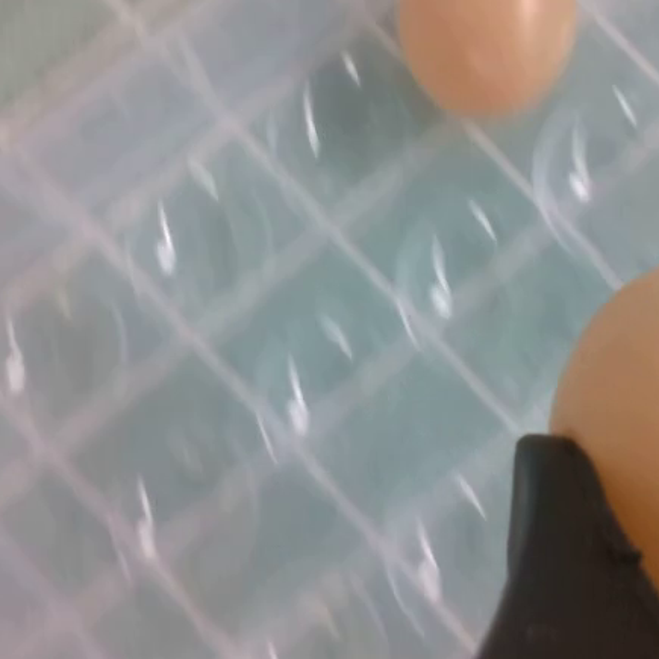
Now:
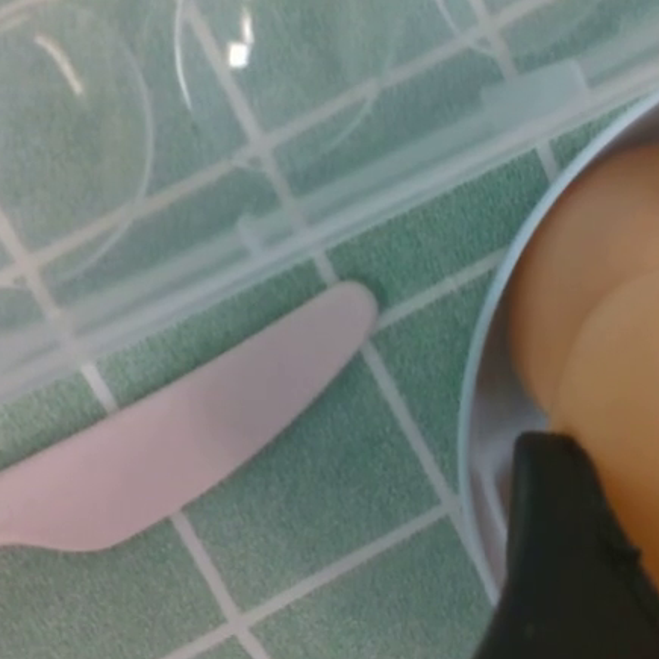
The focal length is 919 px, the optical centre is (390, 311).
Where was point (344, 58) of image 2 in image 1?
hidden
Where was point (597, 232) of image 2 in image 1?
out of view
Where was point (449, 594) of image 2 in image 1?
out of view
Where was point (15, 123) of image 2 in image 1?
out of view
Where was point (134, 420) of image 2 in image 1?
out of view
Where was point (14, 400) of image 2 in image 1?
out of view
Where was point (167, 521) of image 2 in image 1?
out of view
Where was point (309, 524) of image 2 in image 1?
out of view
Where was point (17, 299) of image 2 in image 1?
out of view
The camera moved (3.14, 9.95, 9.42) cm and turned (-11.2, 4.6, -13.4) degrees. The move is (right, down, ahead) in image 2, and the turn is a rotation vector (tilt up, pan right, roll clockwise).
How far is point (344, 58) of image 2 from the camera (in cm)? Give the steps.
Match in image 1: hidden, so can't triangulate
Depth: about 17.9 cm
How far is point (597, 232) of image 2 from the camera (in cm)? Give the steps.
Match in image 1: out of view, so can't triangulate
Depth: about 15.3 cm
